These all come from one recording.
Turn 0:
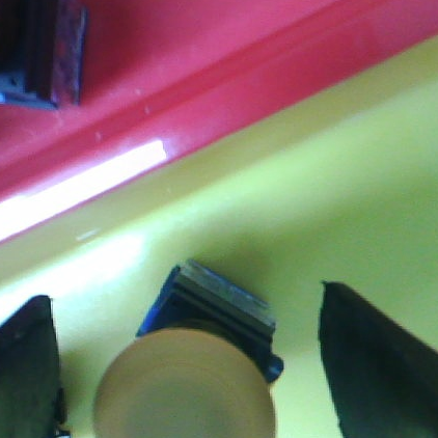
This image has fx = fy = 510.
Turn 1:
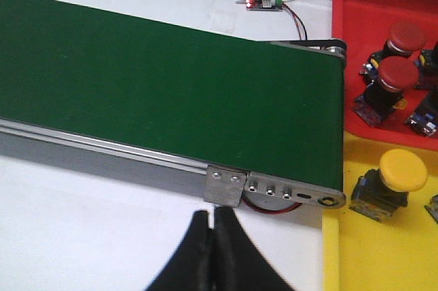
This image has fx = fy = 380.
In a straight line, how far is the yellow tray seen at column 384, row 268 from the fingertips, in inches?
11.2 inches from the fingertips.

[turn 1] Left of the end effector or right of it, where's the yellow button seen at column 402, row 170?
Looks like right.

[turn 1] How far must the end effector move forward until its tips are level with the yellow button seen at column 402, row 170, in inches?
Around 7.2 inches forward.

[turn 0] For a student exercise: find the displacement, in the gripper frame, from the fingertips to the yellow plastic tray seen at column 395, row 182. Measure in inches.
2.6 inches to the right, 0.5 inches up and 2.4 inches forward.

